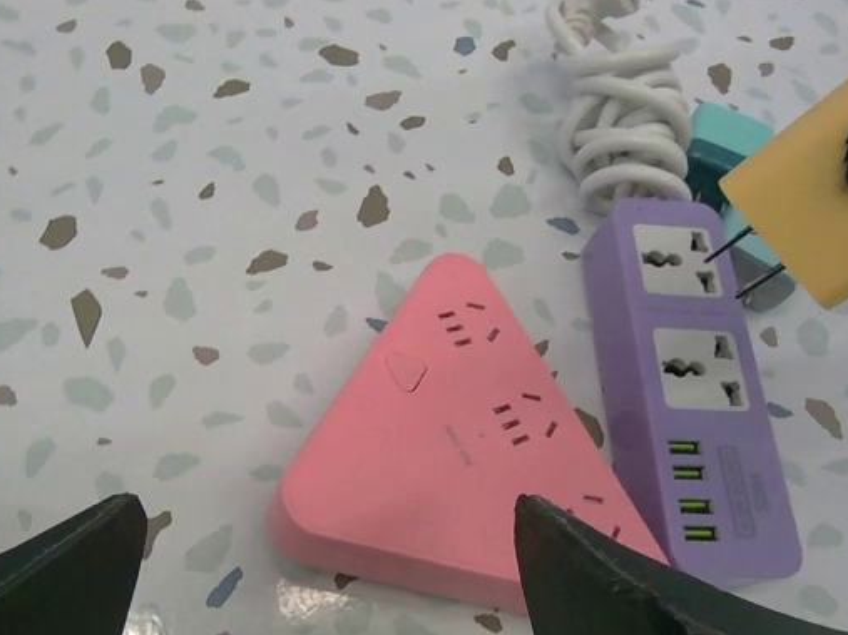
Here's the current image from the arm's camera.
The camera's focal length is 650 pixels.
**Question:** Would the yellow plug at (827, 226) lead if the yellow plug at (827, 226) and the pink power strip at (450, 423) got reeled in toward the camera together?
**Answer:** Yes

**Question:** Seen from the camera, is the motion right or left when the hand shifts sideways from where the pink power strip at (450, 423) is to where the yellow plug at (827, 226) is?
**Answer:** Right

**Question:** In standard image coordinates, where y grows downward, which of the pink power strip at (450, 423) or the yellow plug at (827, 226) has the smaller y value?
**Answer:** The yellow plug

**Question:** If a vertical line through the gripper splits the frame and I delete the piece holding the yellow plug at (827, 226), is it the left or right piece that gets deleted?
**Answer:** Right

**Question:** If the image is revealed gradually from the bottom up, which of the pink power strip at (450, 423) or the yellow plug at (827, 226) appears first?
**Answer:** The pink power strip

